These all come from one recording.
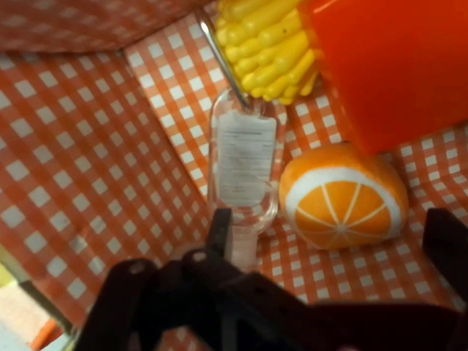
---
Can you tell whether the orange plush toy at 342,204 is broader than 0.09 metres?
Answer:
nope
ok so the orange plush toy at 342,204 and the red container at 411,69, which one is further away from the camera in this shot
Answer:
the orange plush toy
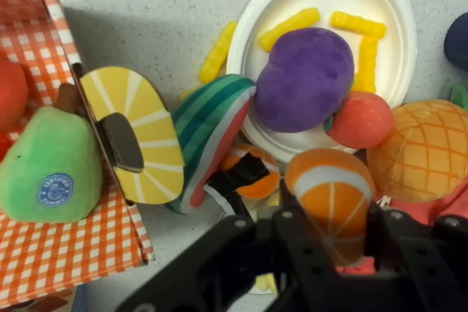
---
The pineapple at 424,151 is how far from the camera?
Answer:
0.262 metres
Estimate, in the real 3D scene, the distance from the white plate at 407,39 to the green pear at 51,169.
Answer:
0.300 metres
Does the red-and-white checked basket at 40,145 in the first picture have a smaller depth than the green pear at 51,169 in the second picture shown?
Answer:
yep
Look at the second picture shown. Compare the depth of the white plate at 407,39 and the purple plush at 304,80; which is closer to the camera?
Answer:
the purple plush
